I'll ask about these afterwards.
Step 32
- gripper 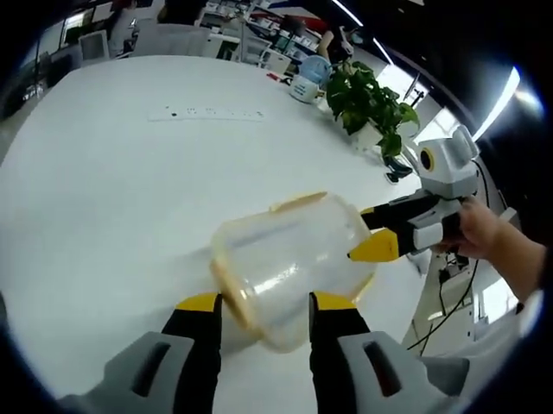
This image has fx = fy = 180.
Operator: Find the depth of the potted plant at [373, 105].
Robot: The potted plant at [373, 105] sits about 42.7cm away.
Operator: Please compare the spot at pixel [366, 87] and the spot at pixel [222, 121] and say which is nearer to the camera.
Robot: The spot at pixel [222, 121], it seems.
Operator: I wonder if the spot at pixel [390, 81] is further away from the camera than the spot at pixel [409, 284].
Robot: Yep
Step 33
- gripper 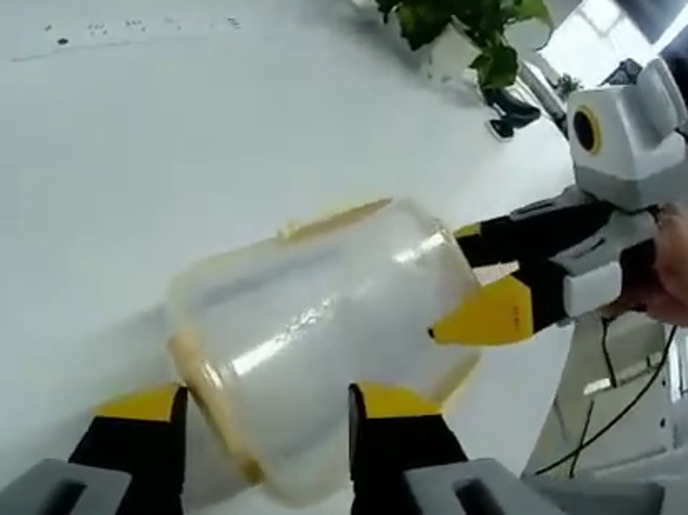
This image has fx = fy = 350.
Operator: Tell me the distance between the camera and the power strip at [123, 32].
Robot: Roughly 24.3cm from the viewpoint.
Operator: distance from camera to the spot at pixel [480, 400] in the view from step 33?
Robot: 29.0cm or so.
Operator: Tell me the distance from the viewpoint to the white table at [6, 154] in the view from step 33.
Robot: Roughly 14.4cm from the viewpoint.
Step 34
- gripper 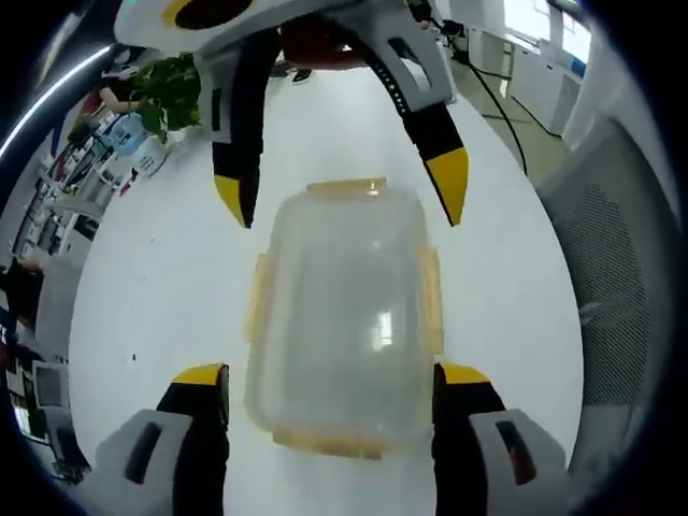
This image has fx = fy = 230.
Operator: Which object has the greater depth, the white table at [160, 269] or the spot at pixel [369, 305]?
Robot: The white table at [160, 269].
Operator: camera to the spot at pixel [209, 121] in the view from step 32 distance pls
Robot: Approximately 31.1cm.
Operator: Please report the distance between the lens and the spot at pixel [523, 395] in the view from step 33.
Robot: 33.2cm, roughly.
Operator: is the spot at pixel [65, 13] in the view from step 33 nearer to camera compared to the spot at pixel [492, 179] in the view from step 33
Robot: Yep
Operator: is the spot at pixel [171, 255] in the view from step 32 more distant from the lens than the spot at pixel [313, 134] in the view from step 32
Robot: Nope
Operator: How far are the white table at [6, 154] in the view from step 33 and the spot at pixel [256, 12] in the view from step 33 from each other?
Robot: About 37.7cm.
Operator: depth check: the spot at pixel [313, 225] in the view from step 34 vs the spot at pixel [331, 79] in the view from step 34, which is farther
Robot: The spot at pixel [331, 79] in the view from step 34 is the more distant one.
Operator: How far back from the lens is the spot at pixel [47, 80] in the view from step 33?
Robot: 17.9cm from the camera.
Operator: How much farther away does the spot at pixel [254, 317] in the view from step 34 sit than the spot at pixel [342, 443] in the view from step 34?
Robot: About 6.5cm.
